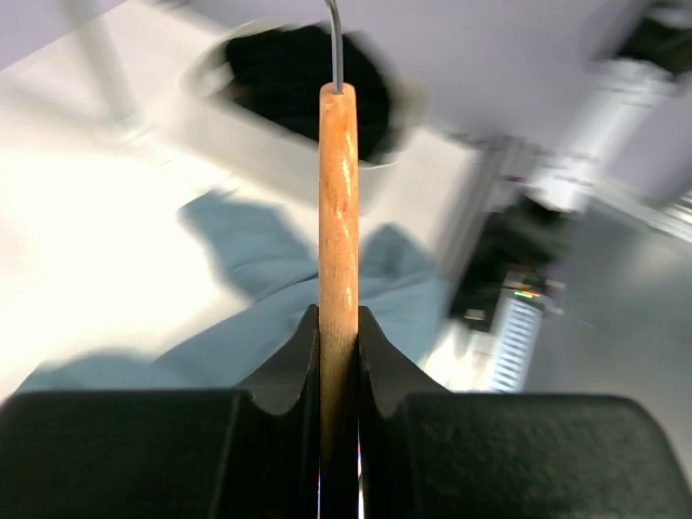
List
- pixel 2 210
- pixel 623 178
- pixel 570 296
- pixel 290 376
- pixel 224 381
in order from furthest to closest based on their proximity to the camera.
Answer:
pixel 623 178
pixel 570 296
pixel 2 210
pixel 224 381
pixel 290 376

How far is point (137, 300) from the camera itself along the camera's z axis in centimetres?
49.5

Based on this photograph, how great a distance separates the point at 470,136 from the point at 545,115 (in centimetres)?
13.2

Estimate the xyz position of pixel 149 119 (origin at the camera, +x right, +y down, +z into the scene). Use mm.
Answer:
(-304, -221, 643)

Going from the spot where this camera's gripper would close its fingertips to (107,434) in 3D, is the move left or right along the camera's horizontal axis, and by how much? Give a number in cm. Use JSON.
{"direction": "left", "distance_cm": 1.6}

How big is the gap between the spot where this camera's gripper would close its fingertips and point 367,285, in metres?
0.337

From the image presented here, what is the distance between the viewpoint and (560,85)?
667mm

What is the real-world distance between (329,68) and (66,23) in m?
0.490

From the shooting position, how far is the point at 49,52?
67.9 centimetres

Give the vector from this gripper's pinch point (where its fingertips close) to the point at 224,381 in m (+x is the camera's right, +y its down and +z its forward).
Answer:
(-0.124, 0.101, 0.280)

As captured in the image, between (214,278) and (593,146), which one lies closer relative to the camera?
(593,146)

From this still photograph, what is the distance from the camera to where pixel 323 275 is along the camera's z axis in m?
0.116

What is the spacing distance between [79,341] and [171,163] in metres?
0.263

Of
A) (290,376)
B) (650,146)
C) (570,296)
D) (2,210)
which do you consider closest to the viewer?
(290,376)

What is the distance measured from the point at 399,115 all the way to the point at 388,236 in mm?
188

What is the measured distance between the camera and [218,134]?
0.551m

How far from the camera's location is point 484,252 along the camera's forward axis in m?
0.540

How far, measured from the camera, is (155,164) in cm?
58.9

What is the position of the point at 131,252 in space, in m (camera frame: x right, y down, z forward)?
(-0.271, -0.014, 0.524)

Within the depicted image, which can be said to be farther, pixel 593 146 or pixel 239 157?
pixel 239 157

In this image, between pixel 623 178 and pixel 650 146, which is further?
pixel 623 178

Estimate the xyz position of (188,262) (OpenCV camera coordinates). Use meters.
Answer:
(-0.201, -0.001, 0.531)

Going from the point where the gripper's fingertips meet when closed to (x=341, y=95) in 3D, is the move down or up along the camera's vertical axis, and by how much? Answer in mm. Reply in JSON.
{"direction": "up", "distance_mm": 69}

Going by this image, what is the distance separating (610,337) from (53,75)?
923 mm

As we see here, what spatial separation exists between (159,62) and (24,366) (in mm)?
531

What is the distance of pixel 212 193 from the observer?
572mm

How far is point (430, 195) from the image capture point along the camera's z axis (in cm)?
66.6
